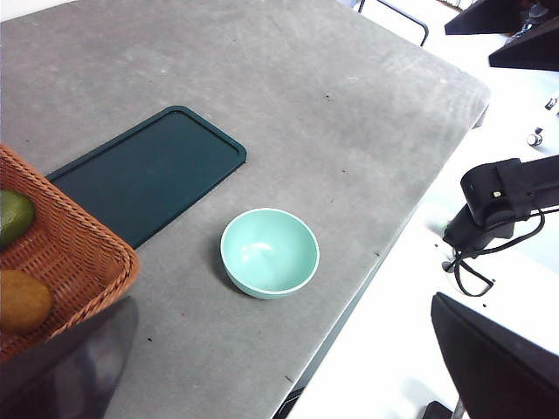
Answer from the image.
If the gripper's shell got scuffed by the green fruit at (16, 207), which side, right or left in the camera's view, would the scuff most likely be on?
left

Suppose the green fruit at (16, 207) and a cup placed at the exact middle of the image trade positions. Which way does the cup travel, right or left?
left

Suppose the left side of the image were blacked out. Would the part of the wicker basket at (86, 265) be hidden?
yes

